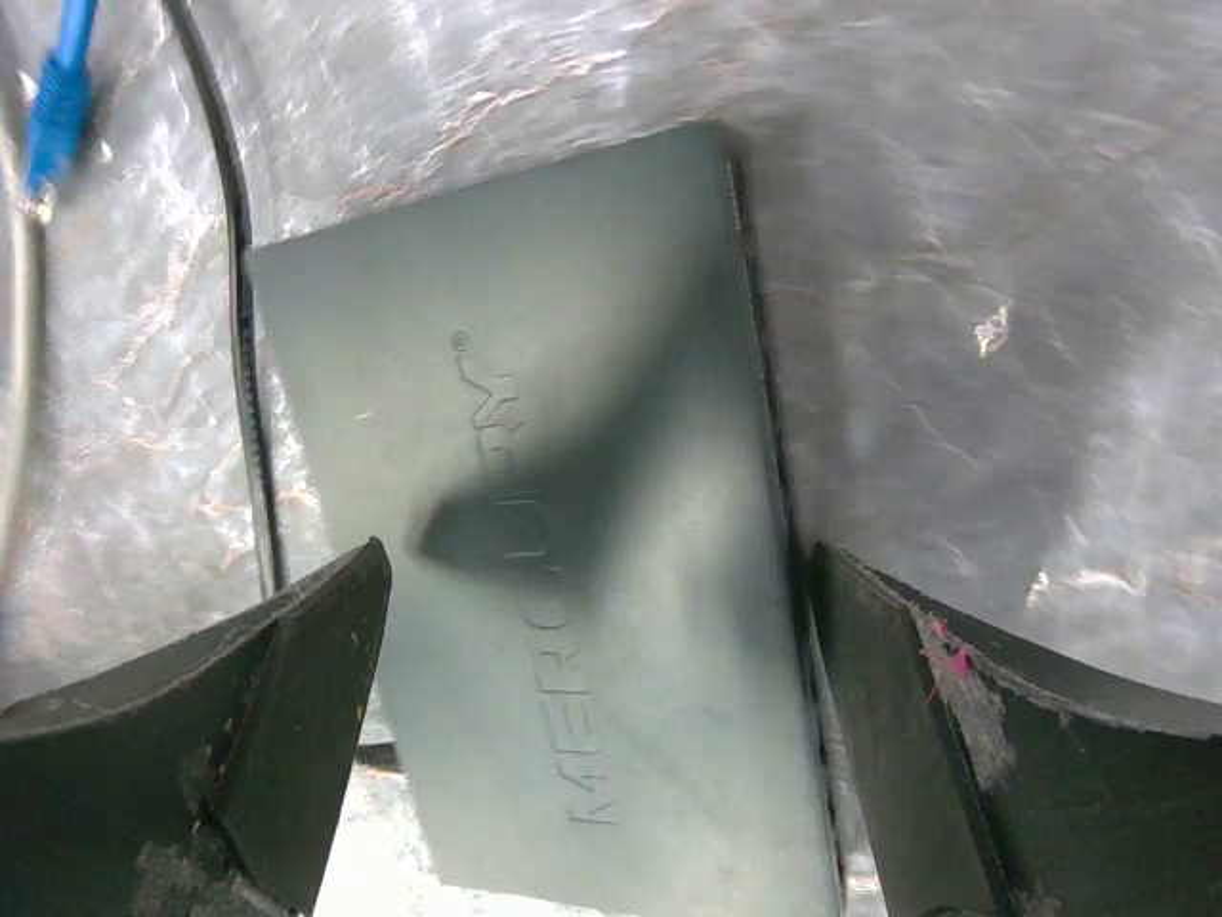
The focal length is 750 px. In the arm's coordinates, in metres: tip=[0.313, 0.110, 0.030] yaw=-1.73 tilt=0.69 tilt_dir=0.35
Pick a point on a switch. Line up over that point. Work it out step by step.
Switch: at (552, 554)
Where the gripper would land: (598, 565)
Offset right in the picture ≈ -0.008 m
Offset up in the picture ≈ 0.002 m
Picture right, in the arm's axes = (cos(yaw), sin(yaw)) = (cos(-1.73), sin(-1.73)) = (-0.159, -0.987)
Picture up, in the arm's axes = (-sin(yaw), cos(yaw)) = (0.987, -0.159)
Move = offset right · picture right + offset up · picture up = -0.008 · (-0.159, -0.987) + 0.002 · (0.987, -0.159) = (0.003, 0.008) m
Goal = tip + move = (0.313, 0.110) + (0.003, 0.008) = (0.316, 0.118) m
Length of the move = √(0.003² + 0.008²) = 0.009 m
Lined up before moving (within 0.02 m)? 0.009 < 0.02, so yes
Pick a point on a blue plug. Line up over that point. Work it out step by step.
Blue plug: at (56, 119)
Where the gripper would land: (598, 565)
Offset right in the picture ≈ -0.141 m
Offset up in the picture ≈ 0.092 m
Picture right, in the arm's axes = (cos(yaw), sin(yaw)) = (cos(-1.73), sin(-1.73)) = (-0.159, -0.987)
Picture up, in the arm's axes = (-sin(yaw), cos(yaw)) = (0.987, -0.159)
Move = offset right · picture right + offset up · picture up = -0.141 · (-0.159, -0.987) + 0.092 · (0.987, -0.159) = (0.113, 0.125) m
Goal = tip + move = (0.313, 0.110) + (0.113, 0.125) = (0.426, 0.235) m
Length of the move = √(0.113² + 0.125²) = 0.169 m
Lined up before moving (within 0.02 m)? 0.169 ≥ 0.02, so no
